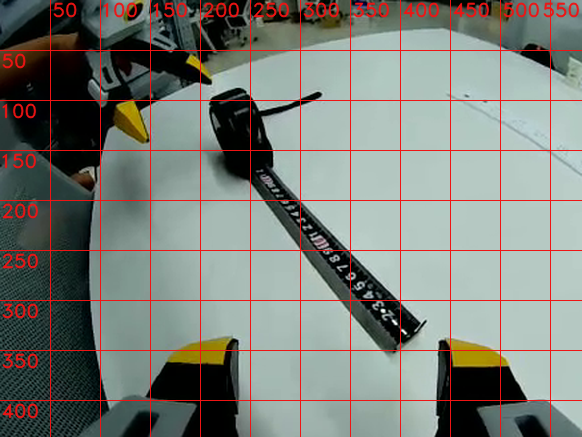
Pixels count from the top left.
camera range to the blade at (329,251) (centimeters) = 21.8
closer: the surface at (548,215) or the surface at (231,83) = surface at (548,215)
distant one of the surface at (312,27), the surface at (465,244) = surface at (312,27)
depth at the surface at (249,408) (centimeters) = 15.7
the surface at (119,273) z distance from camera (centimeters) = 25.1
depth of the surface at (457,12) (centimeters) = 367.5
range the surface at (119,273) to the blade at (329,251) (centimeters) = 21.5
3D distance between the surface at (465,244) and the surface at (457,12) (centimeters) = 608.8
